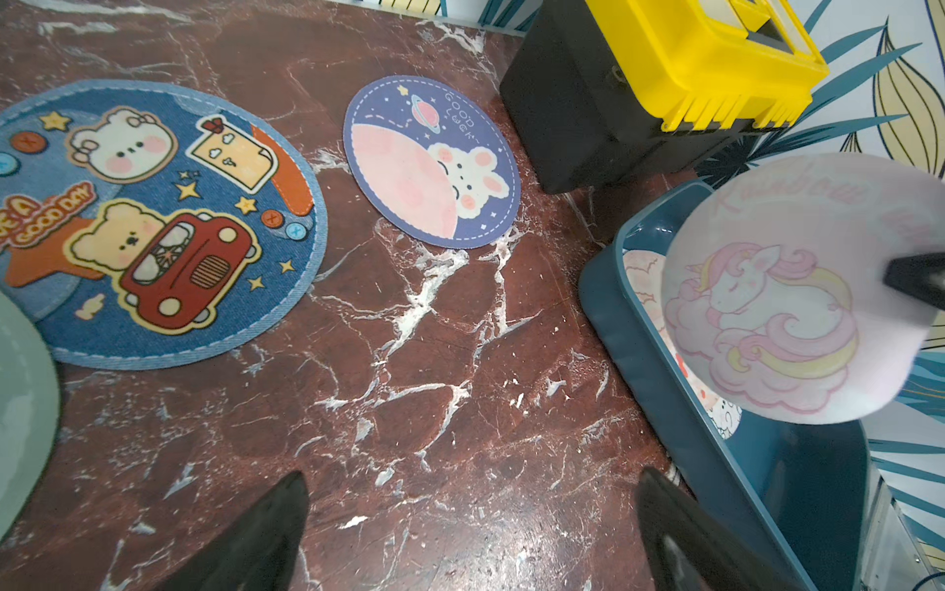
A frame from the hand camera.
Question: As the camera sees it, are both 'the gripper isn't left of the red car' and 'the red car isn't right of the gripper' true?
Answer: yes

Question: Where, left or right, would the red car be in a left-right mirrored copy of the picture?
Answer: right

